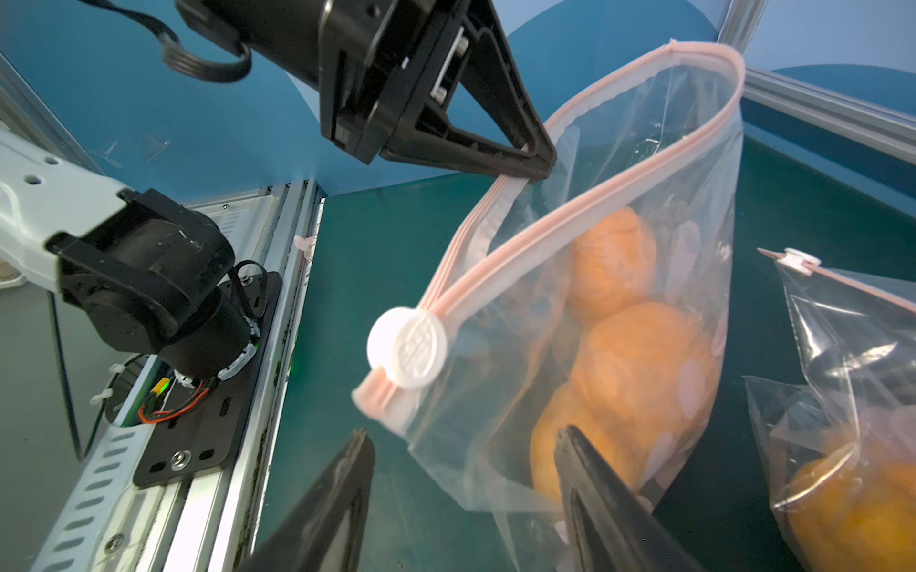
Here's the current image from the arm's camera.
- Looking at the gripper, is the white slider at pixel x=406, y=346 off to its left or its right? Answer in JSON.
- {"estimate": "left"}
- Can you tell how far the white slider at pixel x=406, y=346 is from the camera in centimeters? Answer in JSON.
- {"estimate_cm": 9}
